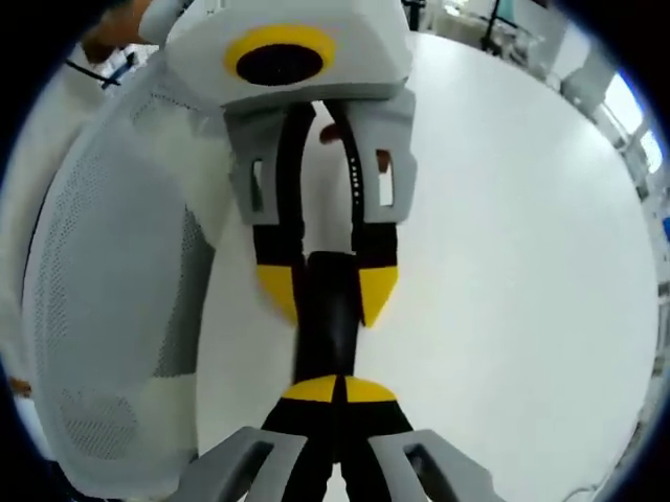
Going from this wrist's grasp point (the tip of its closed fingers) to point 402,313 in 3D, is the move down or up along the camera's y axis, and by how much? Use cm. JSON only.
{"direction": "up", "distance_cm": 2.3}

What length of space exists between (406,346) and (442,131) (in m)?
0.219

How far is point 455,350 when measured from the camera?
0.459 feet

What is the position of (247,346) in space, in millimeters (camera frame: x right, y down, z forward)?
(-68, 61, 153)

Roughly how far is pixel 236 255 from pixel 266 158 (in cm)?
9.9

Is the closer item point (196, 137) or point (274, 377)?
point (274, 377)

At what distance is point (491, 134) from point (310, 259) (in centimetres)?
26.3

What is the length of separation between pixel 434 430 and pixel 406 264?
13.6cm

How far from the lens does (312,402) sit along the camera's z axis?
0.076 metres

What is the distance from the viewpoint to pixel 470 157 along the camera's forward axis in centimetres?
17.7

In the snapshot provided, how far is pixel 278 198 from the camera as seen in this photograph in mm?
109

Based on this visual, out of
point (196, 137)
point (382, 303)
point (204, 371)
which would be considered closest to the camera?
point (382, 303)

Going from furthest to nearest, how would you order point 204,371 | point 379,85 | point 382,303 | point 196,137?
point 196,137 > point 204,371 > point 382,303 > point 379,85

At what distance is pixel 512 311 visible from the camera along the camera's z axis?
0.141 m

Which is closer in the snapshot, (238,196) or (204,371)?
(238,196)

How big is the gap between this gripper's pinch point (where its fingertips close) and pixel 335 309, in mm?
33

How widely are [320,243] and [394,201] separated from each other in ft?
0.257

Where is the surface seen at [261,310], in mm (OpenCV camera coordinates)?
(-57, 32, 159)

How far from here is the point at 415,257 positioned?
0.522ft

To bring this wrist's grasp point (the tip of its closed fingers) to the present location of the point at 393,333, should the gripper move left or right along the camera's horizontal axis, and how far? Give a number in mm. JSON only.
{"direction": "right", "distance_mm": 29}

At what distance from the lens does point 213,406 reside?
14.2cm

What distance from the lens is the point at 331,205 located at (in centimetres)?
17.4

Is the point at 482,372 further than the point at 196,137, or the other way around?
the point at 196,137

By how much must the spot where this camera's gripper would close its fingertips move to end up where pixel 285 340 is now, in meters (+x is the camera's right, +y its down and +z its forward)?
(-0.048, -0.002, 0.025)

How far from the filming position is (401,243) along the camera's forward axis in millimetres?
162

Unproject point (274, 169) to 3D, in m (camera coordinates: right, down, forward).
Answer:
(-0.031, -0.049, 0.101)
